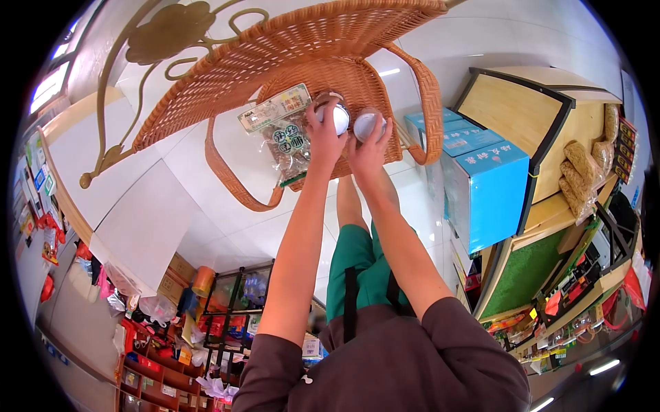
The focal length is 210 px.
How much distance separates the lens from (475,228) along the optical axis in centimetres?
58.9

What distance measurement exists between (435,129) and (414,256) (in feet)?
0.90

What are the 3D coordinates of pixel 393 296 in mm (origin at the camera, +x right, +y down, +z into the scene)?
(142, 200, 490)

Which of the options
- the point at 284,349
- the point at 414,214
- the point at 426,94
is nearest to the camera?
the point at 284,349

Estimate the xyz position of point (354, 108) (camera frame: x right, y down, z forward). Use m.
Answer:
(0.054, -0.323, 0.576)

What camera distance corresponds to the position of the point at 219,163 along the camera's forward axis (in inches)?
16.90

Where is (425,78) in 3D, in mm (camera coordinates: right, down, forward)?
(167, -260, 310)

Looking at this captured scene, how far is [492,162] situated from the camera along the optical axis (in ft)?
1.51

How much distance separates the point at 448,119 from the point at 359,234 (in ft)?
2.17

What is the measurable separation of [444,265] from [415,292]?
189.5cm

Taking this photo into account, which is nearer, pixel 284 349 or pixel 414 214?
pixel 284 349

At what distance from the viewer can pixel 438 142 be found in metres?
0.43

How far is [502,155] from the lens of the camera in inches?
18.06

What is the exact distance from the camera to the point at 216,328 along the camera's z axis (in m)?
1.40

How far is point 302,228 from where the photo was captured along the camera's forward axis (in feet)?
1.10

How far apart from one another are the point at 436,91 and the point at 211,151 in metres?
0.50

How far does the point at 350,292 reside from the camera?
1.860 ft

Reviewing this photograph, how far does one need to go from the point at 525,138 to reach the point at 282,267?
808mm

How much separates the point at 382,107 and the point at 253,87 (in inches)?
14.24

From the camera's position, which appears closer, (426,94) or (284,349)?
(284,349)

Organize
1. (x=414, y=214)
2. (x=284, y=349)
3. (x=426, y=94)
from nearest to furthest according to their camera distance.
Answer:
(x=284, y=349) → (x=426, y=94) → (x=414, y=214)

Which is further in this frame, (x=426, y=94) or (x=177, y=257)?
(x=177, y=257)

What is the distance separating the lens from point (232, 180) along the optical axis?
0.47 meters
